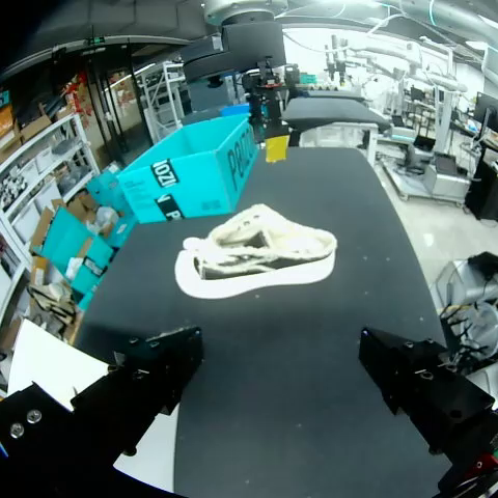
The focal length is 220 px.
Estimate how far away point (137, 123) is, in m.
2.481
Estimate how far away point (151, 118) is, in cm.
257.0
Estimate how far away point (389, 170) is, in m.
1.917
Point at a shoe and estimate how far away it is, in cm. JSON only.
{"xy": [258, 249], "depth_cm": 27.9}
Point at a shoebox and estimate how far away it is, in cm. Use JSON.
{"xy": [192, 175], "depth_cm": 41.2}
